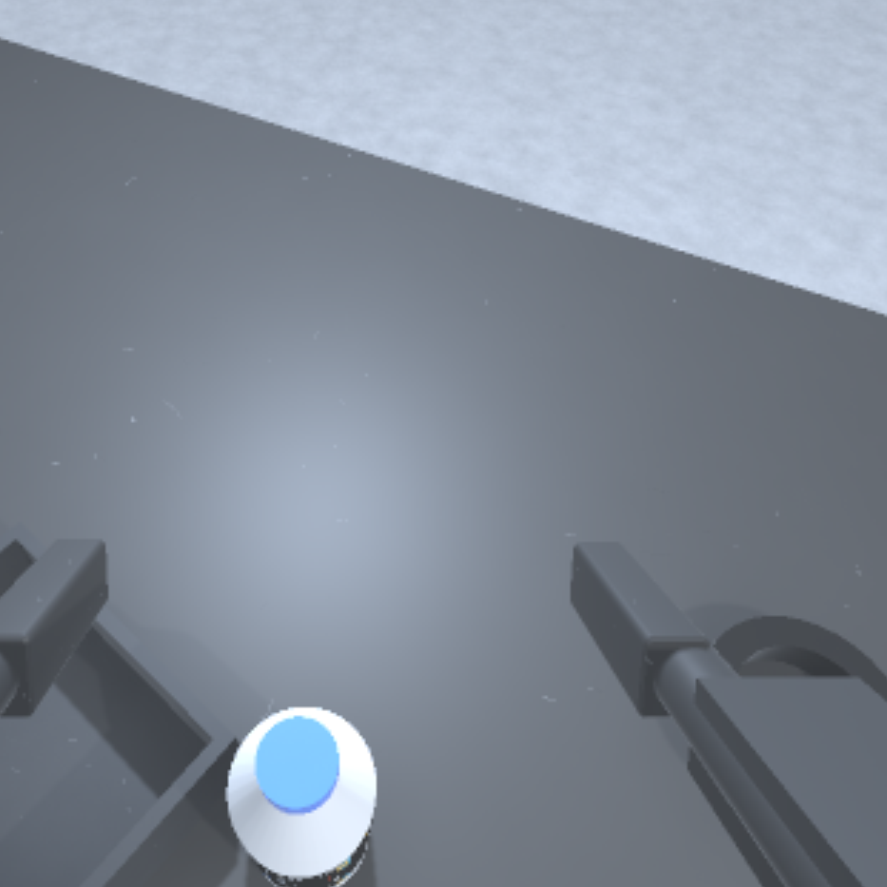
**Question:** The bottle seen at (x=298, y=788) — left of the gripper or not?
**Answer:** yep

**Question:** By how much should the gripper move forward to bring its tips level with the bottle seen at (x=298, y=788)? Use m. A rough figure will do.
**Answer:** About 0.11 meters along the axis.

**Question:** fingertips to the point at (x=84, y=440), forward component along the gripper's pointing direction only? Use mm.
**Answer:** 380 millimeters more.

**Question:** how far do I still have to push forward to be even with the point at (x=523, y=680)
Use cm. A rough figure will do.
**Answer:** 26 centimeters or so.

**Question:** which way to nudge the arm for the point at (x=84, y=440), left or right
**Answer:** Confirmed: left.

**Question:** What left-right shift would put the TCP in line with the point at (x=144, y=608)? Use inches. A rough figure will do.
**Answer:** It's 5 inches to the left.

